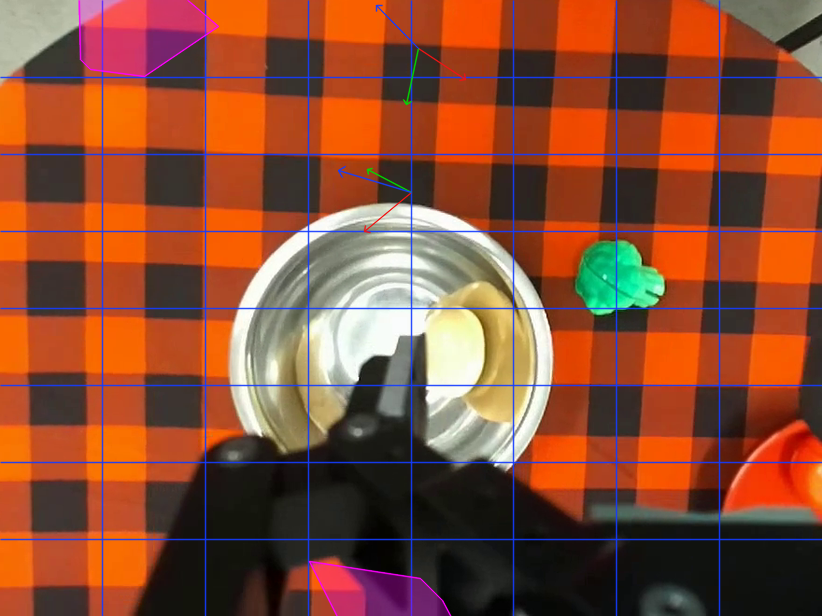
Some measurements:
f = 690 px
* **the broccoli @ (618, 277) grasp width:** 6.0 cm
